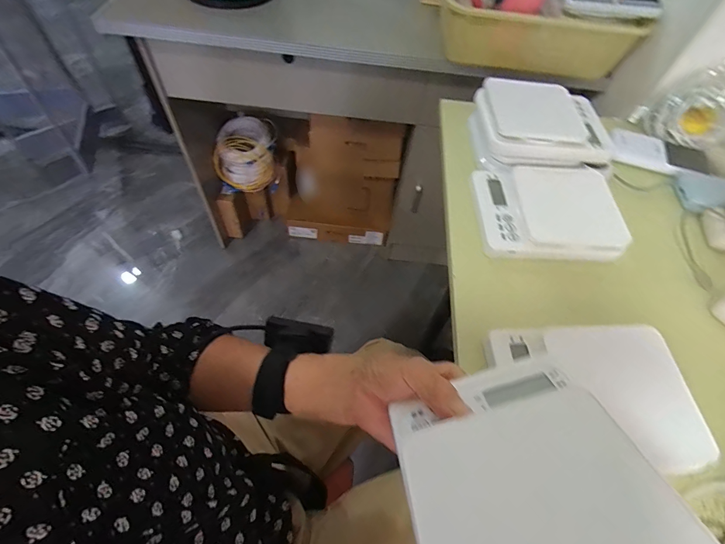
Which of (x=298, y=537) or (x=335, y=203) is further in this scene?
(x=335, y=203)

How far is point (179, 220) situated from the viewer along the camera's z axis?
4.726 feet

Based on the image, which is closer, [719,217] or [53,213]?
[719,217]

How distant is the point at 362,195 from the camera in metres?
1.223

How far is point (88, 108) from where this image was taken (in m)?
1.517

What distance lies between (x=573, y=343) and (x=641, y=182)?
339 mm

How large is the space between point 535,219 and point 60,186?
5.943 ft

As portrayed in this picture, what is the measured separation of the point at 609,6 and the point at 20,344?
850 millimetres

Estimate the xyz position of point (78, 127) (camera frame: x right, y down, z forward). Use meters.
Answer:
(-1.197, -0.608, 1.559)

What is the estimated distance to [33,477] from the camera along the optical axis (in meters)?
0.181

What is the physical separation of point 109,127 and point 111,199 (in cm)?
31.5

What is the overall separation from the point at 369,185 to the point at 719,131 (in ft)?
2.659

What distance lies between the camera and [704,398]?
378 millimetres

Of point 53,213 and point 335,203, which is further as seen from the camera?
point 53,213

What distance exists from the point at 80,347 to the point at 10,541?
0.363 ft

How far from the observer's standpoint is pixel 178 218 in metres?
1.447

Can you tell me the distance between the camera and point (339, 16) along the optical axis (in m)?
1.124

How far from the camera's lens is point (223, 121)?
1.121 meters

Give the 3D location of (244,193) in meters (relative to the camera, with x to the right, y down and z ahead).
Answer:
(-0.397, -0.265, 1.245)

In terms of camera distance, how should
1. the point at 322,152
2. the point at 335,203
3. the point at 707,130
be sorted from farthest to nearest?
the point at 335,203 > the point at 322,152 > the point at 707,130

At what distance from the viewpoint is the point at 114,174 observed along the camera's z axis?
1.506m

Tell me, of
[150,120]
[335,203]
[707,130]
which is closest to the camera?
[707,130]

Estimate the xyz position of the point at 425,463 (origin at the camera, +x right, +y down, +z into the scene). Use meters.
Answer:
(0.039, 0.118, 0.228)
